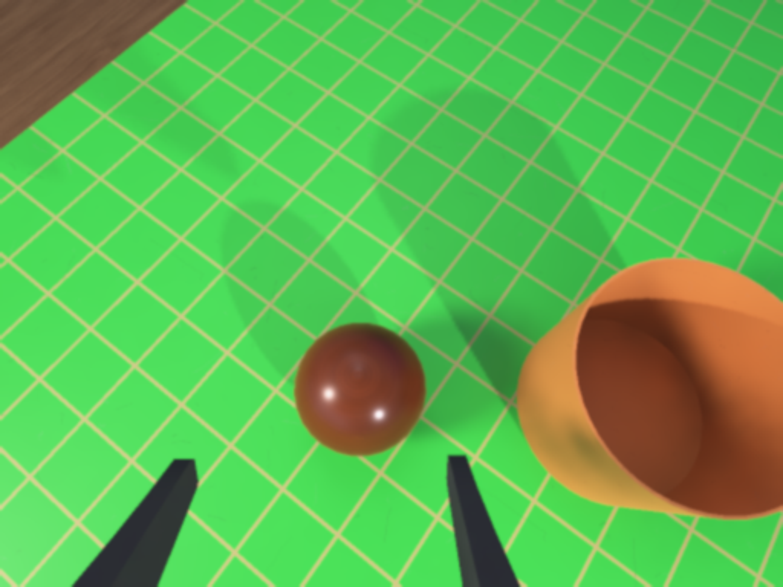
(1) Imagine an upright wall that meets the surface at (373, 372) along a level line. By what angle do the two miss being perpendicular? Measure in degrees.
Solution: 12 degrees.
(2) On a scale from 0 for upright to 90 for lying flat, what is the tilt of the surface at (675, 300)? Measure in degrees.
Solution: 0 degrees.
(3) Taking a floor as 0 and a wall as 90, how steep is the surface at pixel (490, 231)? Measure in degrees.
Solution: 0 degrees.
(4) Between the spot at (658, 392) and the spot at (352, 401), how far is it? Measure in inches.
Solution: 6.2 in.
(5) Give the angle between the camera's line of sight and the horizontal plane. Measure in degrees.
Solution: 69 degrees.
